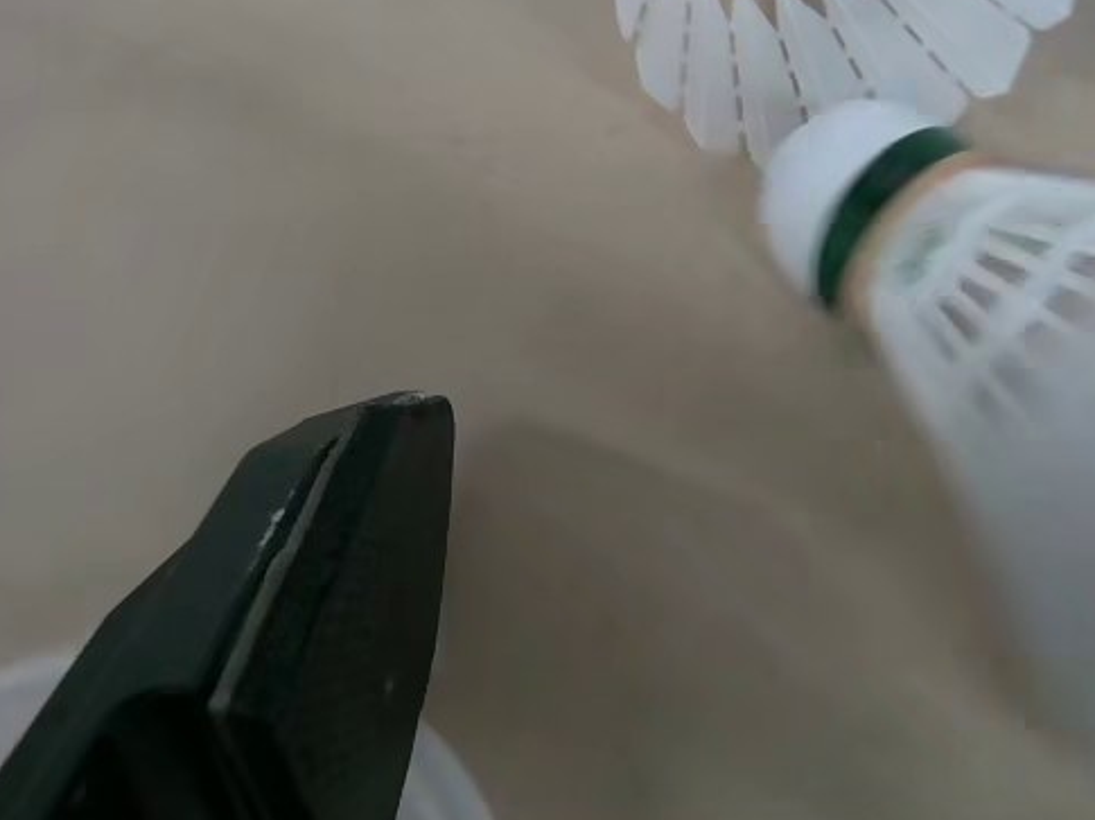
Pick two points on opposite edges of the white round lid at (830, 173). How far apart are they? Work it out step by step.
Real size: about 2.2 cm
Edges: (772, 254), (882, 102)
Apparent size = sqrt((882 - 772)^2 + (254 - 102)^2) = 188 px
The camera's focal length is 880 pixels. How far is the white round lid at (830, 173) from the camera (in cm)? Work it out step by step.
Distance from the camera = focal length * real size / apparent size = 880 * 2.2 / 188 = 10.3 cm
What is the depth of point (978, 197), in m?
0.090
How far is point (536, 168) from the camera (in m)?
0.120
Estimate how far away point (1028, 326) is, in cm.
8.0
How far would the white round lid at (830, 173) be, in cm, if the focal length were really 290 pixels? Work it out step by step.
Distance from the camera = focal length * real size / apparent size = 290 * 2.2 / 188 = 3.4 cm
